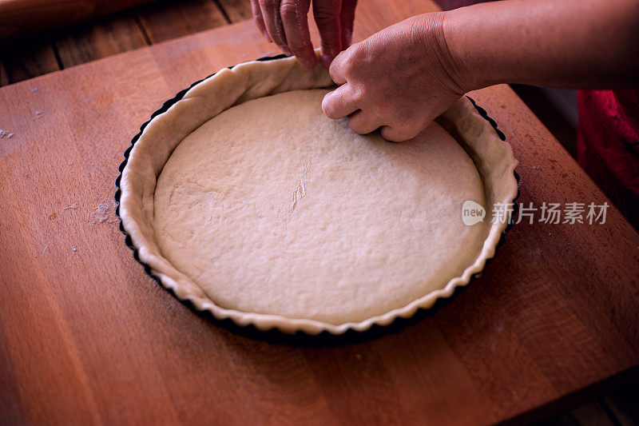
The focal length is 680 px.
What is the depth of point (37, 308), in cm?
45.9
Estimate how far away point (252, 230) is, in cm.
46.9
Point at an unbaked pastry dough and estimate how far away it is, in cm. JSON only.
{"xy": [307, 205], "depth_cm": 48.2}
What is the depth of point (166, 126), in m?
0.507
